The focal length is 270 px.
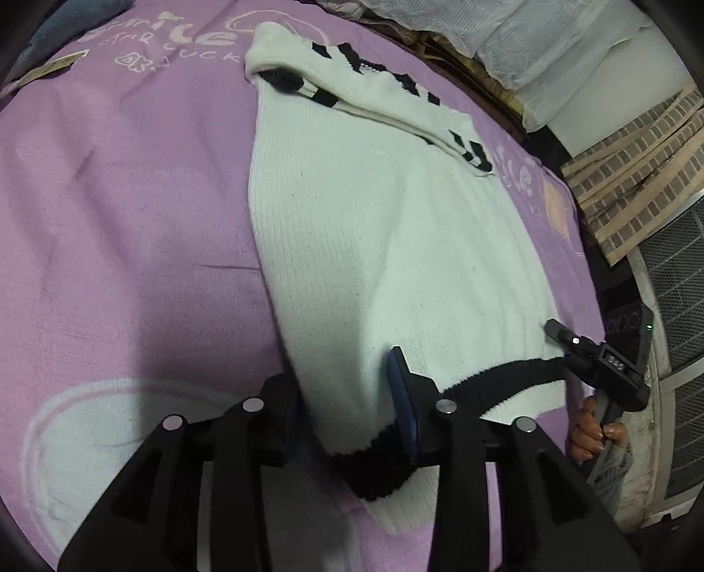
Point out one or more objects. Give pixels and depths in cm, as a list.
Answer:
- white knit sweater (396,242): 16.1 cm
- purple blanket (132,220): 9.0 cm

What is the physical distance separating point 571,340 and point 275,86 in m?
0.360

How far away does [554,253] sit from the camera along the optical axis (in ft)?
1.345

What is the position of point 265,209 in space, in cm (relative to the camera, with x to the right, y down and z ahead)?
(-4.1, -3.9, 12.4)

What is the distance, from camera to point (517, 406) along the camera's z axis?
16.9 cm

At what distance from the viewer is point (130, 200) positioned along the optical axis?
0.091 metres

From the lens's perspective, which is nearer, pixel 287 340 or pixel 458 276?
pixel 287 340

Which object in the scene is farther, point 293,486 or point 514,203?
point 514,203

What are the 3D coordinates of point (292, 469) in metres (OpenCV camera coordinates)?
(-0.023, 0.072, 0.090)

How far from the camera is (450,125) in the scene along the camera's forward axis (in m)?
0.336

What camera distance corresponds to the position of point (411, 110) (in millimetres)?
253

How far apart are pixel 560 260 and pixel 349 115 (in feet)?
1.607

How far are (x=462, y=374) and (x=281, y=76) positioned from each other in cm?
25.5

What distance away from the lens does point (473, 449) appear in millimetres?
56

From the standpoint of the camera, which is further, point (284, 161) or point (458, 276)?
point (458, 276)

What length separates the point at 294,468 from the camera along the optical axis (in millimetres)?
90

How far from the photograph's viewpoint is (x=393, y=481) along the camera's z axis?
10.2 cm

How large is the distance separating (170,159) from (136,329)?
3.59 inches
